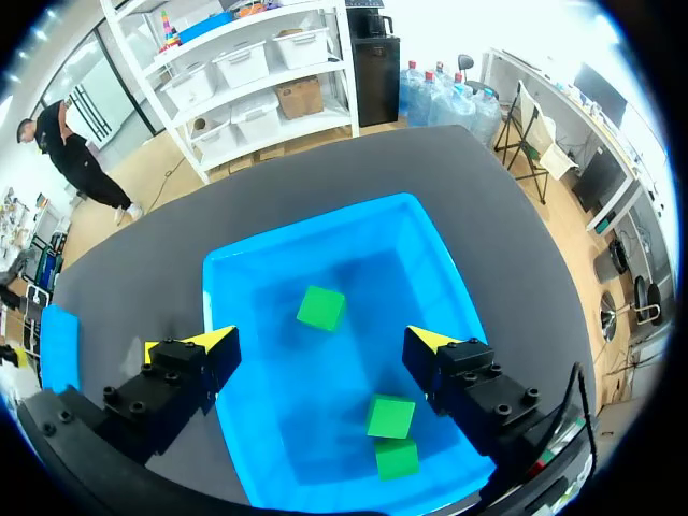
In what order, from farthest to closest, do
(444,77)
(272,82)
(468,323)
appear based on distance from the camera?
(444,77) > (272,82) > (468,323)

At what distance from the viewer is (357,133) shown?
1378mm

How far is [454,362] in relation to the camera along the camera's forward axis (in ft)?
0.231

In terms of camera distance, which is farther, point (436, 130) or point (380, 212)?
point (436, 130)

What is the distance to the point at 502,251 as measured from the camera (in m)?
0.199

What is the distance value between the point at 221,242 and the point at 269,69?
1326mm

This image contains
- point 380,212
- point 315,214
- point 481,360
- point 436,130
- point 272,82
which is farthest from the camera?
point 272,82

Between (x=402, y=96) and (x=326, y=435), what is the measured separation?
1.746 meters

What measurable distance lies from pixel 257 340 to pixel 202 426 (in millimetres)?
126

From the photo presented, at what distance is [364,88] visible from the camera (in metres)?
1.182

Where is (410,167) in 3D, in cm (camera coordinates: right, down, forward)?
(10.3, -11.0, 26.9)

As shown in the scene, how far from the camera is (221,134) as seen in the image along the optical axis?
112.2cm

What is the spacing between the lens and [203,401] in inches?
2.63

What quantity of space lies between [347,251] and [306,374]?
0.370 feet

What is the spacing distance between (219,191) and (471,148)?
0.386m

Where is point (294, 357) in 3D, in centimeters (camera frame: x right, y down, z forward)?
(-3.2, 9.2, 18.0)

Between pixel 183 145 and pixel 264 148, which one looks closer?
pixel 183 145

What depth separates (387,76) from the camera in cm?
111.4

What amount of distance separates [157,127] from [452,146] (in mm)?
3519

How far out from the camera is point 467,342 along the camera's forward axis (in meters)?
0.085

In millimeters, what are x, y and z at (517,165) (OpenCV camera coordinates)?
(1419, -657, 1196)

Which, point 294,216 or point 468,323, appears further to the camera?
point 294,216

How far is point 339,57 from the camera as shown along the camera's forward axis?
3.145ft
